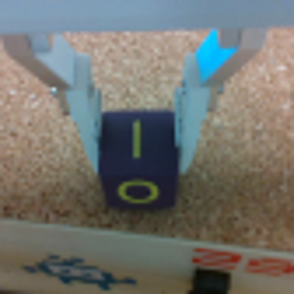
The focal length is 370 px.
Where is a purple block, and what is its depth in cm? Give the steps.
Location: (138, 166)
Edge pixels: (138, 113), (138, 208)
Size in the image = 208 - 113 = 95 px
Real size ≈ 4.8 cm
Depth = focal length × real size / size in the image = 370 × 4.8 / 95 = 18.7 cm
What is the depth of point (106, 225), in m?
0.183
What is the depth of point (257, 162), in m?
0.198
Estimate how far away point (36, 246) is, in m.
0.220
